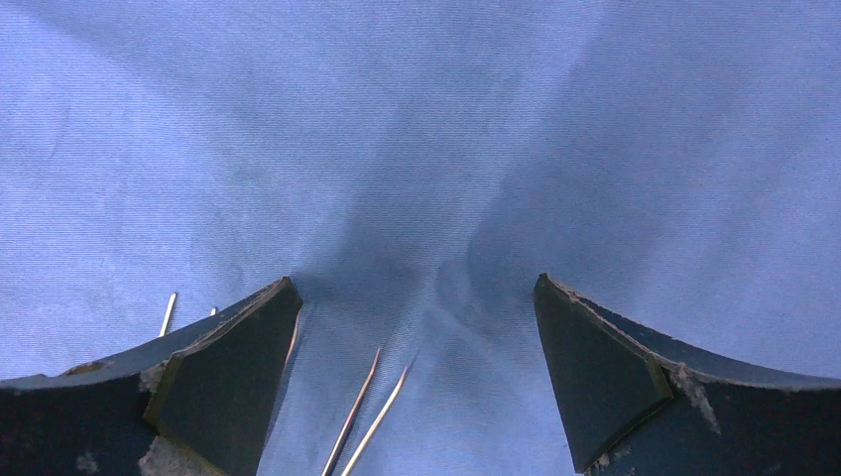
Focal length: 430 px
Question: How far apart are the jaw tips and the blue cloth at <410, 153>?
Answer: 1.8 in.

